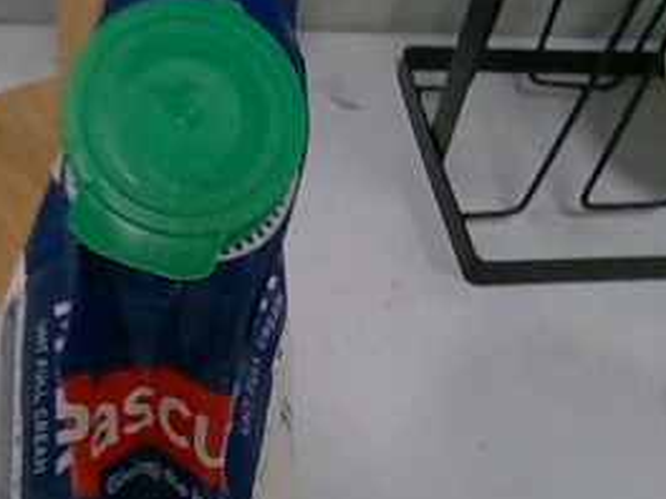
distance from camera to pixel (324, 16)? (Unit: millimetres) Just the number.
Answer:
477
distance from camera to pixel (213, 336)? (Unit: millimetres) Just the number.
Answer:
129
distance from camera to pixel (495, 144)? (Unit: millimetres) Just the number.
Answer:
446
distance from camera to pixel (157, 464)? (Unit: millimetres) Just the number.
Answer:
138
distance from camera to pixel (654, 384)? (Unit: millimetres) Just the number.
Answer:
375
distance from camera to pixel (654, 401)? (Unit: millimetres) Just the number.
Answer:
370
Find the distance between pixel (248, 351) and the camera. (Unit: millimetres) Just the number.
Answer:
136
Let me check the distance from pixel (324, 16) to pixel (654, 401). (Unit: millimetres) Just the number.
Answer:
227
